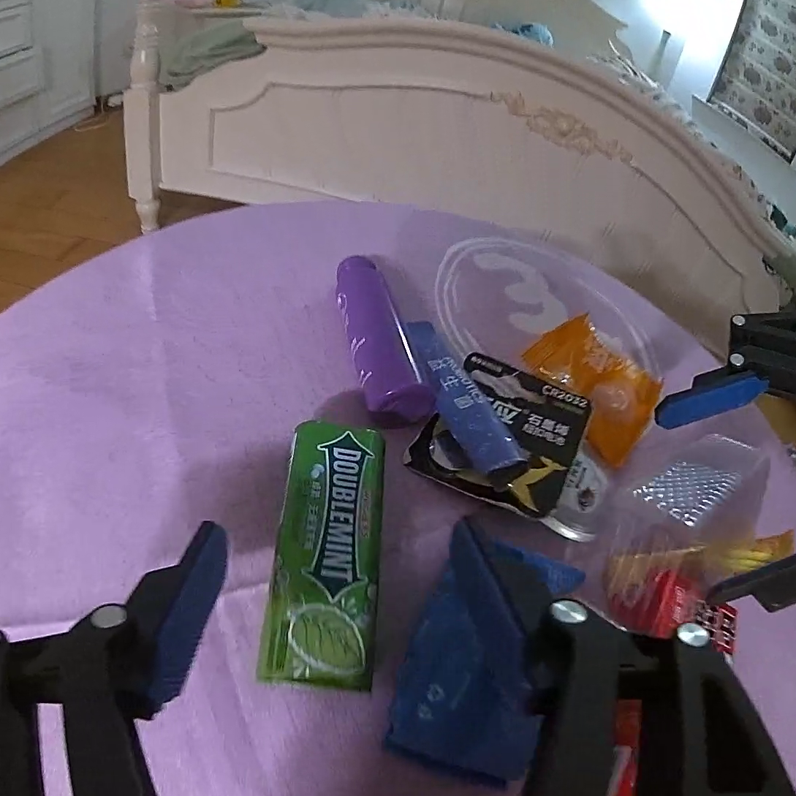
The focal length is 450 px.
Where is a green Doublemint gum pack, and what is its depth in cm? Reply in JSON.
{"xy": [324, 563], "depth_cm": 11.8}
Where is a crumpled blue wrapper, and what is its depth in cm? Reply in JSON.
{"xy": [460, 666], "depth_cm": 10.4}
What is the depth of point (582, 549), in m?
0.156
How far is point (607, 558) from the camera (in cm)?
15.6
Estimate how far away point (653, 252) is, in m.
0.846
